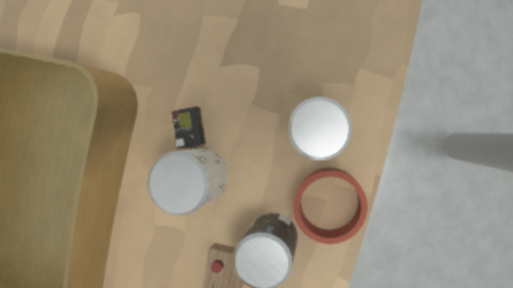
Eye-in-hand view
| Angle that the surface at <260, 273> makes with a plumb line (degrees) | 90 |
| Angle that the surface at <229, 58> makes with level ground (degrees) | 0 |
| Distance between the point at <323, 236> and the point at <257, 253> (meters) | 0.108 |
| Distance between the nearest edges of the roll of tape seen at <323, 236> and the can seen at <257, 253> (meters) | 0.011 |
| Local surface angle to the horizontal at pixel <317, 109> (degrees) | 0 |
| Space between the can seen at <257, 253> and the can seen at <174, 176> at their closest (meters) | 0.058 |
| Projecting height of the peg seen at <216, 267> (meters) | 0.013 |
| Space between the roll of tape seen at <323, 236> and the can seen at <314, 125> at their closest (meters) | 0.018 |
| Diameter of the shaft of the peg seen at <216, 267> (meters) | 0.015 |
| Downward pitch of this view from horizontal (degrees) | 81 |
